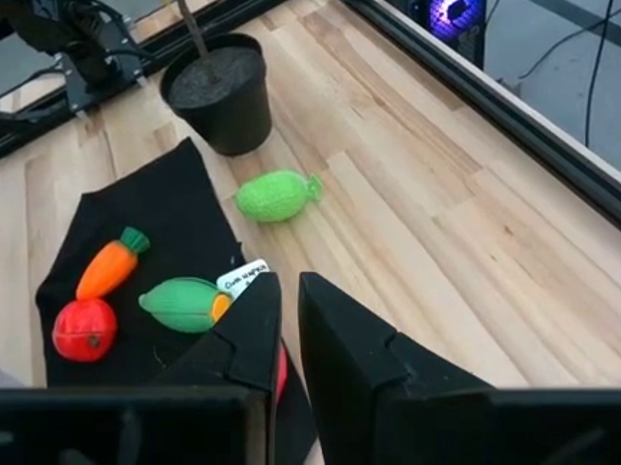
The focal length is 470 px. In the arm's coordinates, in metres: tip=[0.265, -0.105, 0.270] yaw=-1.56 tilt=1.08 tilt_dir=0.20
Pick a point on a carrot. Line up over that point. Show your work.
Carrot: pixel (115, 262)
Where the gripper would land: below the picture
Error right in the picture ≈ -0.241 m
Error up in the picture ≈ 0.206 m
Picture right, in the arm's axes = (cos(yaw), sin(yaw)) = (cos(-1.56), sin(-1.56)) = (0.011, -1.000)
Picture up, in the arm's axes = (-sin(yaw), cos(yaw)) = (1.000, 0.011)
Move = error right × picture right + error up × picture up = -0.241 × (0.011, -1.000) + 0.206 × (1.000, 0.011) = (0.203, 0.243) m
Target = tip + move = (0.265, -0.105) + (0.203, 0.243) = (0.468, 0.138) m
Length of the move = √(0.203² + 0.243²) = 0.317 m
Lined up before the move (within 0.02 m)? 0.317 ≥ 0.02, so no
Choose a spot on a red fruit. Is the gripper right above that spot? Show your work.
Red fruit: pixel (86, 319)
Where the gripper would land: below the picture
Error right in the picture ≈ -0.251 m
Error up in the picture ≈ 0.139 m
Picture right, in the arm's axes = (cos(yaw), sin(yaw)) = (cos(-1.56), sin(-1.56)) = (0.011, -1.000)
Picture up, in the arm's axes = (-sin(yaw), cos(yaw)) = (1.000, 0.011)
Move = error right × picture right + error up × picture up = -0.251 × (0.011, -1.000) + 0.139 × (1.000, 0.011) = (0.136, 0.253) m
Target = tip + move = (0.265, -0.105) + (0.136, 0.253) = (0.401, 0.148) m
Length of the move = √(0.136² + 0.253²) = 0.287 m
Lined up (within 0.02 m)? 0.287 ≥ 0.02, so no
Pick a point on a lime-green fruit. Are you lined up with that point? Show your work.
Lime-green fruit: pixel (274, 195)
Where the gripper would land: below the picture
Error right in the picture ≈ -0.068 m
Error up in the picture ≈ 0.242 m
Picture right, in the arm's axes = (cos(yaw), sin(yaw)) = (cos(-1.56), sin(-1.56)) = (0.011, -1.000)
Picture up, in the arm's axes = (-sin(yaw), cos(yaw)) = (1.000, 0.011)
Move = error right × picture right + error up × picture up = -0.068 × (0.011, -1.000) + 0.242 × (1.000, 0.011) = (0.241, 0.071) m
Target = tip + move = (0.265, -0.105) + (0.241, 0.071) = (0.506, -0.034) m
Length of the move = √(0.241² + 0.071²) = 0.251 m
Lined up (within 0.02 m)? 0.251 ≥ 0.02, so no
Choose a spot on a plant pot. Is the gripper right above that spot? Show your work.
Plant pot: pixel (226, 113)
Where the gripper would land: below the picture
Error right in the picture ≈ -0.104 m
Error up in the picture ≈ 0.331 m
Picture right, in the arm's axes = (cos(yaw), sin(yaw)) = (cos(-1.56), sin(-1.56)) = (0.011, -1.000)
Picture up, in the arm's axes = (-sin(yaw), cos(yaw)) = (1.000, 0.011)
Move = error right × picture right + error up × picture up = -0.104 × (0.011, -1.000) + 0.331 × (1.000, 0.011) = (0.330, 0.108) m
Target = tip + move = (0.265, -0.105) + (0.330, 0.108) = (0.595, 0.003) m
Length of the move = √(0.330² + 0.108²) = 0.347 m
Lined up (within 0.02 m)? 0.347 ≥ 0.02, so no
